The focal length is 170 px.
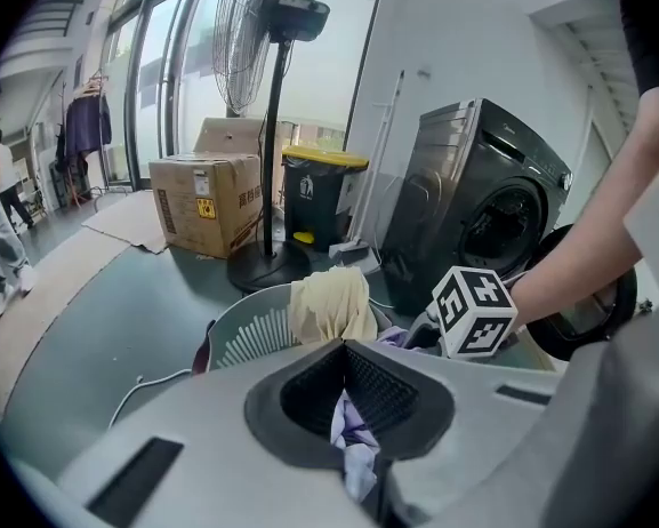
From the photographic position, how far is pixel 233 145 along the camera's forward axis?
0.808 meters

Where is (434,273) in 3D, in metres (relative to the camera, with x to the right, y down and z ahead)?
(0.396, 0.040, 0.587)

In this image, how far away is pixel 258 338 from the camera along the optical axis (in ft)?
1.269

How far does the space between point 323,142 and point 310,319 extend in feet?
4.251

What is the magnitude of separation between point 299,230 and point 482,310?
0.998 metres

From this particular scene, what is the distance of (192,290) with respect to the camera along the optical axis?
64.3cm

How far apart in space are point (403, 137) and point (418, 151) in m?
0.340

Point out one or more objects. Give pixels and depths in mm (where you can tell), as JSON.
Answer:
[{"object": "pedestal fan", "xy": [272, 138], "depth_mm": 519}, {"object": "cardboard box", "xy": [206, 201], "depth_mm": 632}, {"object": "yellow-lidded bin", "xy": [323, 194], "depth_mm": 815}, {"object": "dark washing machine", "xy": [487, 207]}, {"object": "basket", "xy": [257, 334], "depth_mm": 384}]

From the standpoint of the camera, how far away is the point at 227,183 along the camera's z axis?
2.166 ft

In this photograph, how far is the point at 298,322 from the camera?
0.393m

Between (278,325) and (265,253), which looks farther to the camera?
(265,253)

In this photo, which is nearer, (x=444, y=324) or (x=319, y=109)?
(x=444, y=324)

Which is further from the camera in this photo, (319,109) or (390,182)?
(319,109)

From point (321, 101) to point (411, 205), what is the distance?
1.082 m

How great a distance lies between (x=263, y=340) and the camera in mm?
395

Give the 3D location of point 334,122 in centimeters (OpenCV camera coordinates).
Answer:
(2.3, -106.7, 107.6)

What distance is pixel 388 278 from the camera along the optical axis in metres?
0.890

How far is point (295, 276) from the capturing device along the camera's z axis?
0.789 meters
